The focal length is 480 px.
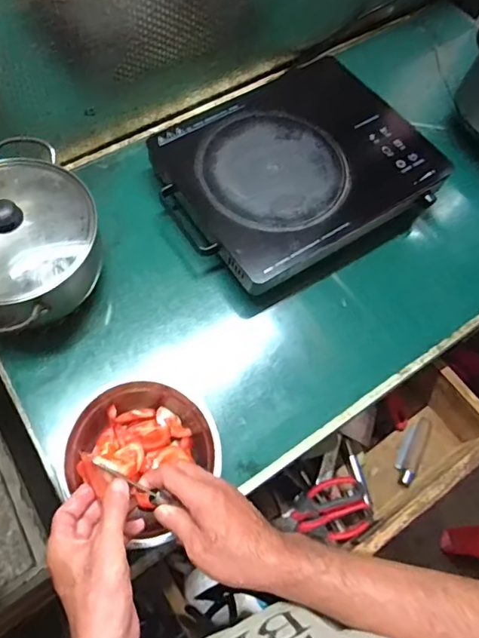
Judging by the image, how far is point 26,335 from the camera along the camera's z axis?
2.148 ft

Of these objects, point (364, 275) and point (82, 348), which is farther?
point (364, 275)

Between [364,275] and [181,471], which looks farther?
[364,275]

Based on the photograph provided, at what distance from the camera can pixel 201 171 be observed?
2.433 feet

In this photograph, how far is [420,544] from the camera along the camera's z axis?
146.6 cm

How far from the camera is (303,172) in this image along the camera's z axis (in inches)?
29.88

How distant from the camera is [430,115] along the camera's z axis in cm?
99.8

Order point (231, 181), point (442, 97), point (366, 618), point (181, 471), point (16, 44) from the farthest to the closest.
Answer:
1. point (442, 97)
2. point (231, 181)
3. point (16, 44)
4. point (181, 471)
5. point (366, 618)

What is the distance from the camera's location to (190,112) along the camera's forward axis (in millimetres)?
919

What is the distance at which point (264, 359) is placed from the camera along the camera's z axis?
700mm

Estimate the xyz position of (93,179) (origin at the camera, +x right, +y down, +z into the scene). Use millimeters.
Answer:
(-248, -240, 785)

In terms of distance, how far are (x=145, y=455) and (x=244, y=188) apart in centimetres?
40.8

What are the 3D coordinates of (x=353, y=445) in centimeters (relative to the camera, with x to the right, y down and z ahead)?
(17.9, 19.8, 81.9)

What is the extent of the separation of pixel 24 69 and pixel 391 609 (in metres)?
0.729

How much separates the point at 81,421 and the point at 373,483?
479mm

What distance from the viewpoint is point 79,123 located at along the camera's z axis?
76.0 centimetres

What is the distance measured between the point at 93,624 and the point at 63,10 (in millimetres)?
674

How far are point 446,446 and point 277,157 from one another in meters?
0.544

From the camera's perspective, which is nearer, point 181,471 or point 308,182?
point 181,471

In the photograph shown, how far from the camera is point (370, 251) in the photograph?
80.6cm

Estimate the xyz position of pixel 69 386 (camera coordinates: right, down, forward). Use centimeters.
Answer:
(-23.4, 9.0, 64.8)

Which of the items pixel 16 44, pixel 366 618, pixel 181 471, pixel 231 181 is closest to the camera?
pixel 366 618

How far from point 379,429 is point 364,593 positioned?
46.7cm
